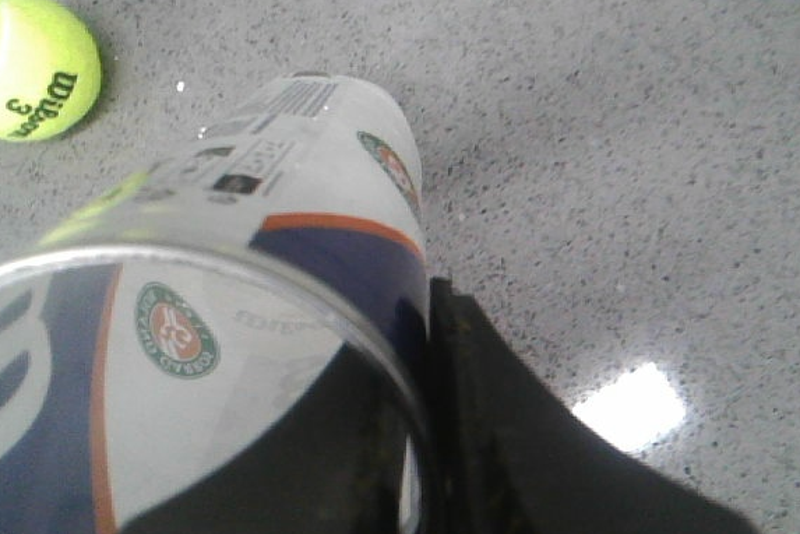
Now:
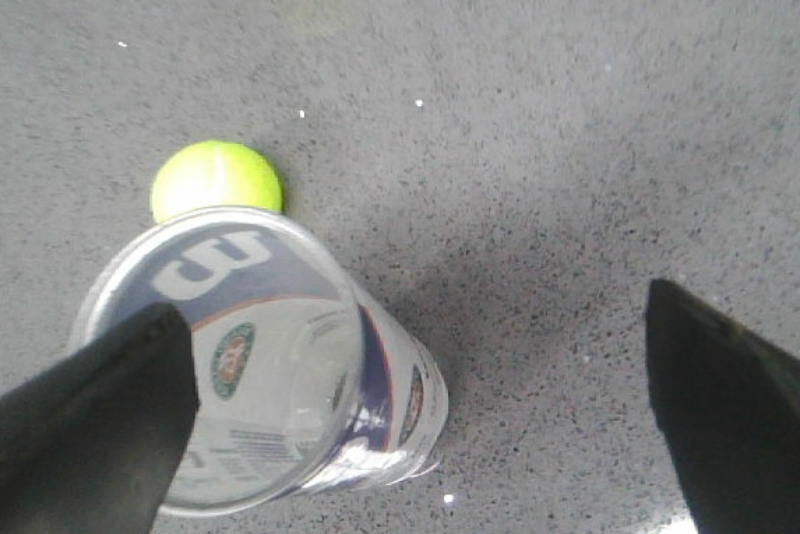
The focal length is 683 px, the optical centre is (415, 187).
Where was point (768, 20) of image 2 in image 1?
out of view
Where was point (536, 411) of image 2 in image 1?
hidden
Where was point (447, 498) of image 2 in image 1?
hidden
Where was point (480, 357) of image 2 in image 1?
hidden
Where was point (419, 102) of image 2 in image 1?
out of view
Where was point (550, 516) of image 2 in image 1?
hidden
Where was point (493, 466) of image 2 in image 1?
hidden
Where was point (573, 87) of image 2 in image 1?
out of view
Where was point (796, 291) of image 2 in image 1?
[674, 129]
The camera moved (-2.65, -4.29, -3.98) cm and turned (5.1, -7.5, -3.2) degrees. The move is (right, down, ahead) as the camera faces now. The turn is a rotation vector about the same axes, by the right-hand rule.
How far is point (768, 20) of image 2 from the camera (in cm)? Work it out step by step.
Match in image 1: out of view, so can't triangulate
Estimated depth ≈ 39.5 cm
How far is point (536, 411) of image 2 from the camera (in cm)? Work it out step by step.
Match in image 1: hidden, so can't triangulate
Estimated depth ≈ 34.6 cm
